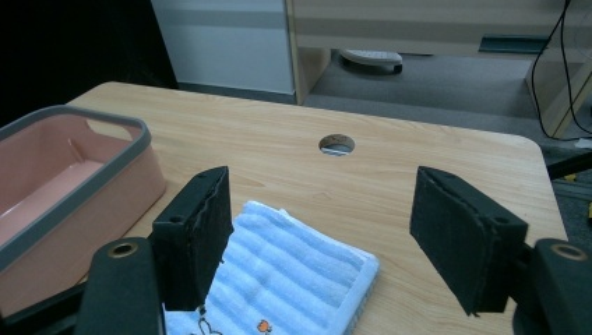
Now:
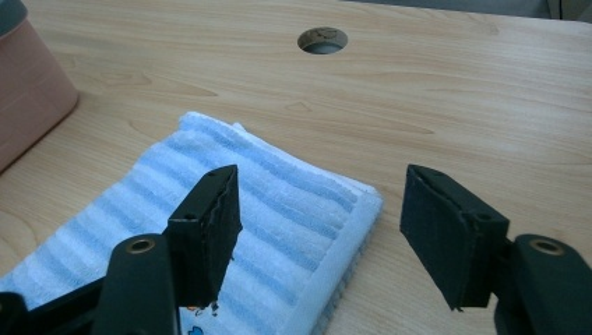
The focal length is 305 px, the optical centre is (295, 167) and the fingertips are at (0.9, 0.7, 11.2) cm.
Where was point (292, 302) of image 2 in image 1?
[325, 326]
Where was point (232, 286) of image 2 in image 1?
[287, 317]
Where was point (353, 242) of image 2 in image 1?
[362, 290]
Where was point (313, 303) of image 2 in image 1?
[338, 327]
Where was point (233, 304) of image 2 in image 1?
[288, 329]
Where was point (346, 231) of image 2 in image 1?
[357, 282]
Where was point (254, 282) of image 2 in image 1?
[301, 315]
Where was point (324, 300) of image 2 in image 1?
[345, 326]
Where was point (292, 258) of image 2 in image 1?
[323, 300]
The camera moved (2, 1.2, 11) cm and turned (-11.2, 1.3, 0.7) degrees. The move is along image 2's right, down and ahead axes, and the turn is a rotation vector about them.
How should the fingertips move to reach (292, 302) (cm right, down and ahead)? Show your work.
In image 1: (325, 326)
Lens distortion: small
With the camera's turn undone = (325, 326) rotated by (11.2, -1.3, -0.7) degrees = (317, 256)
Parallax in y = 256 - 302 = -46 px
Pixels from centre = 256 - 167 = 89 px
Depth = (focal length × move down - pixels from centre × move ahead) / parallax = (305 × 1.2 - 89 × 11) / (-46) = (366 - 979) / (-46) = -613 / (-46) = 13.3 cm
Right of the camera = (x - centre x) × depth / focal length = (292 - 295) × 13.3 / 305 = -0.1 cm
Down from the camera = (y - centre y) × depth / focal length = (302 - 167) × 13.3 / 305 = 5.9 cm
Offset = (right, down, depth) - fingertips = (-0.1, 5.9, 13.3) - (0.9, 0.7, 11.2) = (-1.0, 5.2, 2.1) cm
Would the fingertips close on that exact spot? no
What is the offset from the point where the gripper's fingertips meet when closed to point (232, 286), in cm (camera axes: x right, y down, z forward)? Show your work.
In image 1: (287, 317)
Lens distortion: small
With the camera's turn undone = (287, 317) rotated by (11.2, -1.3, -0.7) degrees = (282, 249)
Parallax in x = 282 - 232 = 50 px
Pixels from centre = 282 - 295 = -13 px
Depth = (focal length × move right - pixels from centre × move ahead) / parallax = (305 × 2 - (-13) × 11) / 50 = (610 - (-143)) / 50 = 753 / 50 = 15.1 cm
Right of the camera = (x - centre x) × depth / focal length = (232 - 295) × 15.1 / 305 = -3.1 cm
Down from the camera = (y - centre y) × depth / focal length = (286 - 167) × 15.1 / 305 = 5.9 cm
Offset = (right, down, depth) - fingertips = (-3.1, 5.9, 15.1) - (0.9, 0.7, 11.2) = (-4.0, 5.2, 3.9) cm
Would the fingertips close on that exact spot? no
